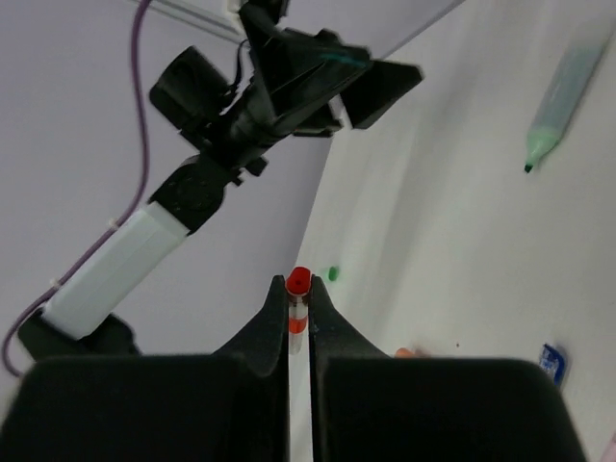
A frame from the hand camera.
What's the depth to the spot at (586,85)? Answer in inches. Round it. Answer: ~10 inches
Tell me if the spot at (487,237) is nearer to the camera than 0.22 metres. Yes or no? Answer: No
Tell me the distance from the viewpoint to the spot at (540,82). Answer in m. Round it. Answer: ~0.29 metres
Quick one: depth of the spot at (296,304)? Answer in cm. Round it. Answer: ~11 centimetres
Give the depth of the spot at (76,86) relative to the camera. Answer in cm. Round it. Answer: ~72 centimetres
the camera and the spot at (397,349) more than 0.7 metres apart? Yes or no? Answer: No
